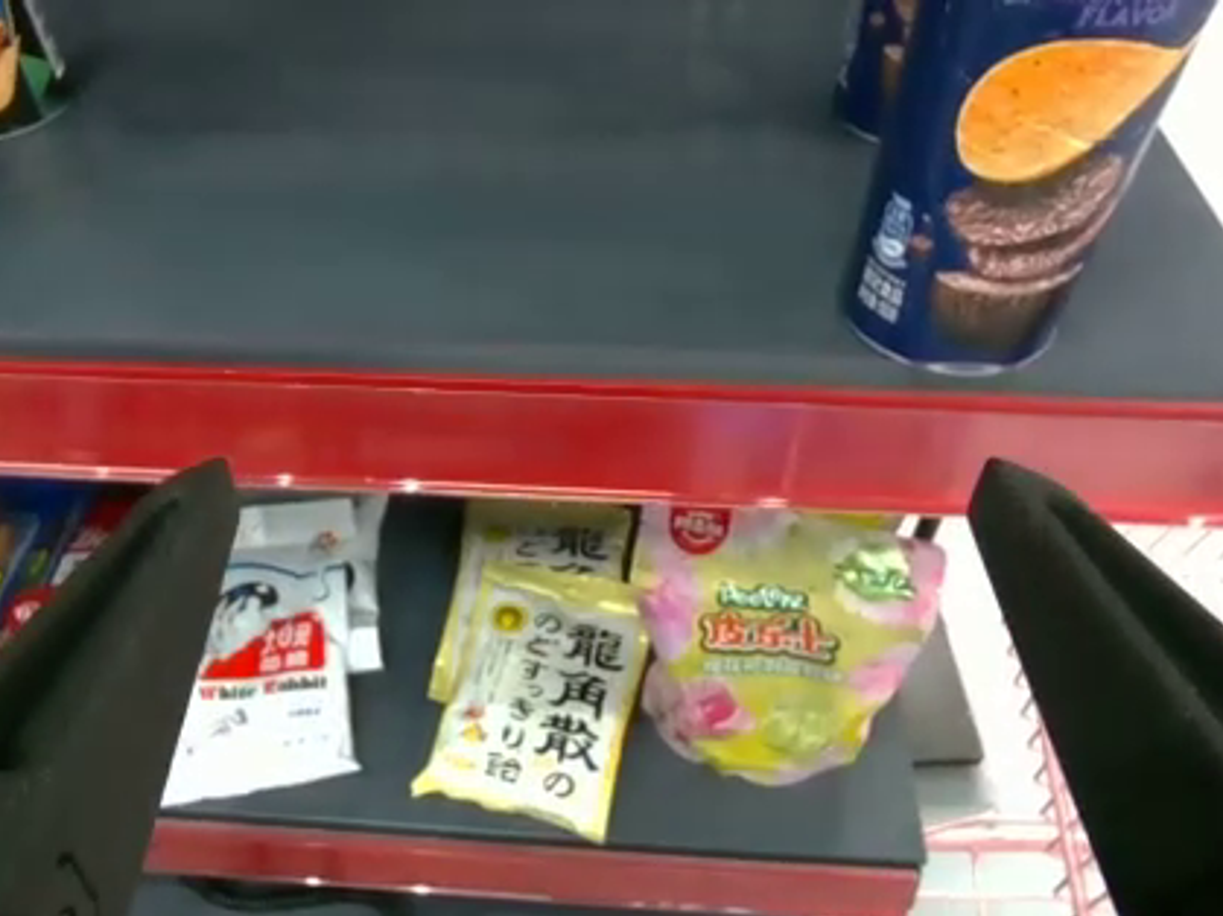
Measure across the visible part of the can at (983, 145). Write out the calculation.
True size ≈ 6.3 cm
Edges: (899, 105), (1112, 207)
Size in pixels = √((1112 - 899)² + (207 - 105)²) = 236 px
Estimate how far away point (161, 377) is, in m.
0.30
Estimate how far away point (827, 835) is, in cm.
66.8
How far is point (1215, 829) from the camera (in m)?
0.08
